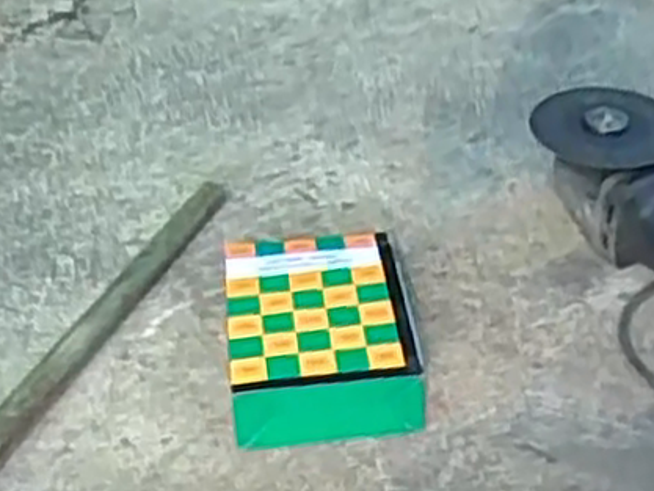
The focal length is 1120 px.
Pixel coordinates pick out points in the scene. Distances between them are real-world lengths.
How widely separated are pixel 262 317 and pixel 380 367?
0.08 meters

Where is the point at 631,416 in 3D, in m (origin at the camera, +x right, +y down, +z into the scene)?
(0.183, 0.103, 0.670)

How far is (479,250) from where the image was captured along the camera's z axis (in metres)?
0.83

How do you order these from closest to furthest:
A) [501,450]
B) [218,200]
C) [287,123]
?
[501,450]
[218,200]
[287,123]

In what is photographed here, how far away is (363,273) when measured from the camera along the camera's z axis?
0.73 meters

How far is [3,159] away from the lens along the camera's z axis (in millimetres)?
959

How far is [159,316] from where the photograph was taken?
778 millimetres

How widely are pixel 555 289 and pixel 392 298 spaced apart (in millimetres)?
141

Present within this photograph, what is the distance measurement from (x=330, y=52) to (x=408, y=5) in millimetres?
143

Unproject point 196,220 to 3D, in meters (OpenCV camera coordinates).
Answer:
(-0.099, -0.018, 0.854)

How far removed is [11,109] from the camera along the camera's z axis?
3.434 ft

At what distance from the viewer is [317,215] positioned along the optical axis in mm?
878

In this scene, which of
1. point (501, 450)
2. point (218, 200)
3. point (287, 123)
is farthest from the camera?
point (287, 123)

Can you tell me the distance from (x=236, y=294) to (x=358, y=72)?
16.56 inches

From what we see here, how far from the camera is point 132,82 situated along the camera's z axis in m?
1.08

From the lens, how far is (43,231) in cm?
86.9

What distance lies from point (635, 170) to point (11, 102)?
1.920 ft

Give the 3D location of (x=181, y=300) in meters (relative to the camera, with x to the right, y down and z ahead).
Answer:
(-0.103, 0.039, 0.791)

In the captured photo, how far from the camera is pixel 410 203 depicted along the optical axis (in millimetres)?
888

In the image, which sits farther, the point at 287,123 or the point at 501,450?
the point at 287,123

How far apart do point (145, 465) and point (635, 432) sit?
0.29m
